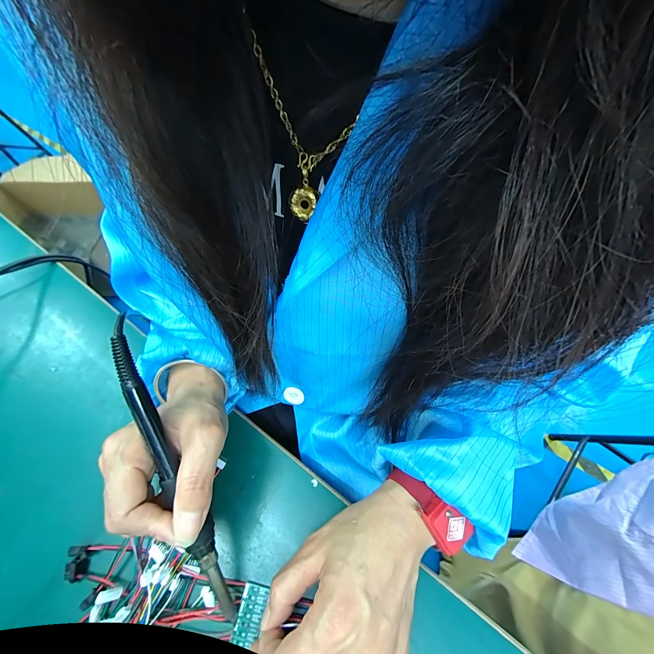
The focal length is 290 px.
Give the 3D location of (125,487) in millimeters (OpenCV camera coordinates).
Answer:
(-117, 94, 172)

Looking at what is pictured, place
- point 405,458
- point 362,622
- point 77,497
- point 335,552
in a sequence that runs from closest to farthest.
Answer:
1. point 362,622
2. point 335,552
3. point 405,458
4. point 77,497

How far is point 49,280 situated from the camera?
1.302ft

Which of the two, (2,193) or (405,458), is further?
(2,193)

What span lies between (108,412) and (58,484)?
68mm

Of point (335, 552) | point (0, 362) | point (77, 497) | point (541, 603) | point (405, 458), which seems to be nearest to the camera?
point (335, 552)

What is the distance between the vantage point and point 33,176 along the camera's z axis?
1.76m

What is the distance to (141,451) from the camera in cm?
18.4

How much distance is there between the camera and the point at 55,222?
1723 mm

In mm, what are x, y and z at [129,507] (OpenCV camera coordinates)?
(-114, 104, 170)

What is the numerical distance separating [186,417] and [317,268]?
143 mm

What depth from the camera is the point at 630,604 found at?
0.40m

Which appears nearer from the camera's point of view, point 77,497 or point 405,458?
point 405,458

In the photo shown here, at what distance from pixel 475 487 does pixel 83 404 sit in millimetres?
363

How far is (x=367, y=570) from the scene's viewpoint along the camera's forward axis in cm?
18.0

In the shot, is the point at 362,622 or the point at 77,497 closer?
the point at 362,622

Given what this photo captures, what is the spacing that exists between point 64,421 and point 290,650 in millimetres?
285

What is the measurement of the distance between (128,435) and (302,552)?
142 mm

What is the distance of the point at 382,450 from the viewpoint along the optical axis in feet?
0.75

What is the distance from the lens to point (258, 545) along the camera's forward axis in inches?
9.21

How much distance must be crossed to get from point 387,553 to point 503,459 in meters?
0.10

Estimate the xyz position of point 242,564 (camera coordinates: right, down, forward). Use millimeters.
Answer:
(-66, 186, 231)

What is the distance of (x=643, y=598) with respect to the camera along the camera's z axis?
0.39 m
